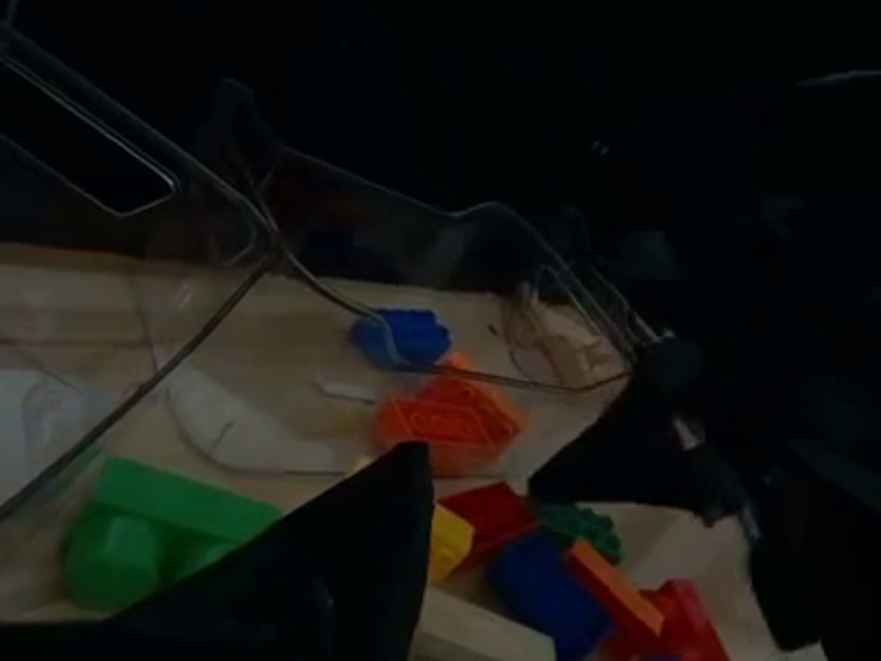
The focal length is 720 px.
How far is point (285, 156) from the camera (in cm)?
42.8
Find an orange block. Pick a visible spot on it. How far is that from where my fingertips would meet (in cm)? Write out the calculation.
Where the fingertips would meet: pixel (610, 478), depth ≈ 11.0 cm
Orange block: pixel (630, 608), depth ≈ 37.3 cm
Forward = object depth − fingertip depth = 37.3 − 11.0 = 26.3 cm
Right of the fingertips ≈ 3.5 cm
Down from the fingertips ≈ 11.4 cm
Total distance = √(forward² + right² + down²) = √(26.3² + 3.5² + 11.4²) = 28.9 cm
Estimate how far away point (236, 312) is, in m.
0.41
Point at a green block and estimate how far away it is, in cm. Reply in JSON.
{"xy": [570, 521], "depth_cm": 42.5}
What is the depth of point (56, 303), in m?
0.33
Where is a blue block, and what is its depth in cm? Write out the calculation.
Pixel: (541, 590)
Edge pixels: (507, 547), (592, 647)
Apparent size = √((592 − 507)² + (647 − 547)²) = 131 px
Physical size ≈ 6.6 cm
Depth = focal length × physical size ÷ apparent size = 720 × 6.6 ÷ 131 = 36.3 cm
